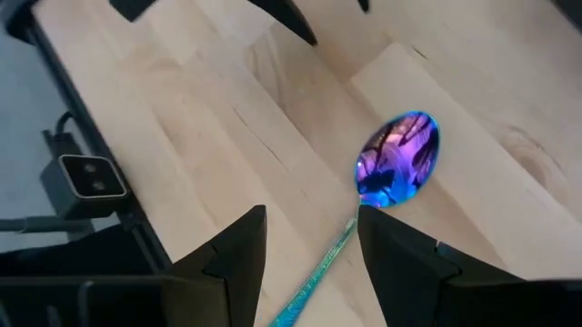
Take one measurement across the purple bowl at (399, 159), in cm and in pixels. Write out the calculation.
Actual size ≈ 4.2 cm
Opposite edges: (367, 141), (426, 180)
Apparent size = √((426 - 367)² + (180 - 141)²) = 71 px
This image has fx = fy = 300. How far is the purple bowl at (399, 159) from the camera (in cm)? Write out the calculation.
Distance = focal length × actual size / apparent size = 300 × 4.2 / 71 = 17.7 cm
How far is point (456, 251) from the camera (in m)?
0.071
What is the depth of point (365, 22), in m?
0.214
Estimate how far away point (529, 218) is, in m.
0.171
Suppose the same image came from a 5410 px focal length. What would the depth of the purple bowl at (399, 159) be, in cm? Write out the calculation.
Distance = focal length × actual size / apparent size = 5410 × 4.2 / 71 = 320.0 cm
